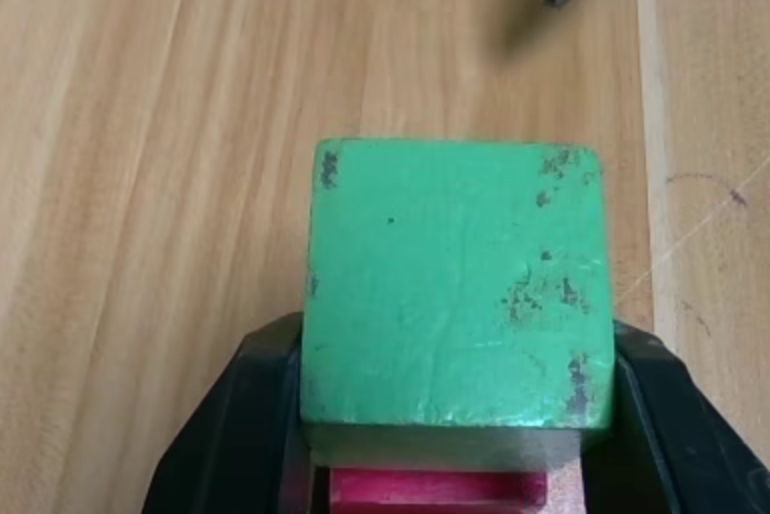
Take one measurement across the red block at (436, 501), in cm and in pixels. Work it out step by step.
True span ≈ 3.8 cm
Edges: (328, 499), (544, 503)
Apparent span = √((544 − 328)² + (503 − 499)²) = 216 px
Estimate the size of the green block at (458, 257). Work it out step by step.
True span ≈ 4.7 cm
Edges: (458, 143), (458, 469)
Apparent span = 469 − 143 = 326 px
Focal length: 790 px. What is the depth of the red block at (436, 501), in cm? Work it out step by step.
Depth = focal length × true span / apparent span = 790 × 3.8 / 216 = 13.9 cm
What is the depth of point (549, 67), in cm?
23.0
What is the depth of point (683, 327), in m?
0.199
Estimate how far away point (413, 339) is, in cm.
9.9
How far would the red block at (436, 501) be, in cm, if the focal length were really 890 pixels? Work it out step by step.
Depth = focal length × true span / apparent span = 890 × 3.8 / 216 = 15.7 cm
